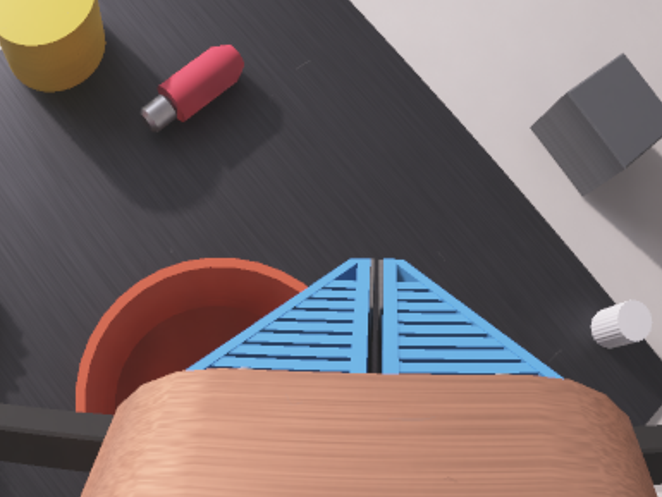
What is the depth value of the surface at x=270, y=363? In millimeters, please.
~114 mm.
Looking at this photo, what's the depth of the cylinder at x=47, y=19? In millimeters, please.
~283 mm.
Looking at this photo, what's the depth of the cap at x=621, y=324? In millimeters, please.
~314 mm.
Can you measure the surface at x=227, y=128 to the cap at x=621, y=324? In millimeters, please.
~197 mm.
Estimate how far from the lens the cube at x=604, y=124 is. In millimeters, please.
~319 mm.
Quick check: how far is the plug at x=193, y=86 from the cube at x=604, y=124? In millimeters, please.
~184 mm.
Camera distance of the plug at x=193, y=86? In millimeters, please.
~314 mm.
